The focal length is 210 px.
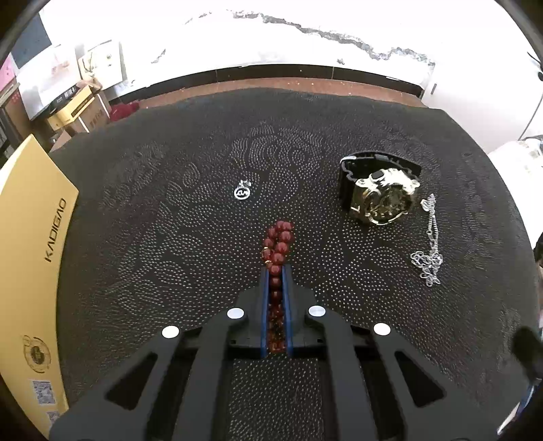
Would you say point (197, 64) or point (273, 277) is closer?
point (273, 277)

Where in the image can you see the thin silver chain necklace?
(429,257)

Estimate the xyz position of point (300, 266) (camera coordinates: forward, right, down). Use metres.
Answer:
(0.141, 0.020, 0.033)

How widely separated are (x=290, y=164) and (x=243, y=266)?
0.334 ft

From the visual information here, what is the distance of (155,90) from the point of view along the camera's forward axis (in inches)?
43.37

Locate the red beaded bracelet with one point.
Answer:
(278, 244)

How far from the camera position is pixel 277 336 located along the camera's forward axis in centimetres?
10.7

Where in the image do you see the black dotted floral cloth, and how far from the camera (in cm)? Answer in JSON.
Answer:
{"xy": [170, 271], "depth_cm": 13.9}

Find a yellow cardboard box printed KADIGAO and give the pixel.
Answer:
(34, 258)

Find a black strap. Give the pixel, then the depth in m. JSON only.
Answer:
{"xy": [380, 197], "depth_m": 0.138}

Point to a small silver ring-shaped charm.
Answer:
[242, 192]

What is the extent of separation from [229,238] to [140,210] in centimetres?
9.3

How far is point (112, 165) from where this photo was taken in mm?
198

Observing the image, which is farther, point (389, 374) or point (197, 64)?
point (197, 64)

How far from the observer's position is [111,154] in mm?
208

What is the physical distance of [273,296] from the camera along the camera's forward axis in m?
0.113

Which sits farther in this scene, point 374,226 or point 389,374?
point 374,226

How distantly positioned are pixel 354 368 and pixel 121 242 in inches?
7.49

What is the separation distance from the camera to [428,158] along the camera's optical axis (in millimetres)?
200

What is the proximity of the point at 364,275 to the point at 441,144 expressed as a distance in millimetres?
256

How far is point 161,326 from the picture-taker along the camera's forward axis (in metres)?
0.119

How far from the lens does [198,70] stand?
1057mm

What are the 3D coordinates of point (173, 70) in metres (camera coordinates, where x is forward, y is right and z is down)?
(1.010, -0.653, -1.001)
